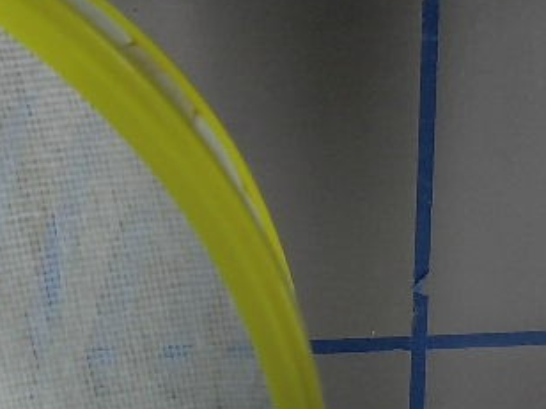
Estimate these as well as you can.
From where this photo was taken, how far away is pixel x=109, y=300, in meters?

0.161

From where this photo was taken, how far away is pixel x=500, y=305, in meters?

0.545

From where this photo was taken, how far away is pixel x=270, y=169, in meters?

0.509

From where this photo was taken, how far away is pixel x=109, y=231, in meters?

0.156

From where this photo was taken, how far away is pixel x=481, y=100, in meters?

0.504

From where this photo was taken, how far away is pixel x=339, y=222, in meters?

0.522

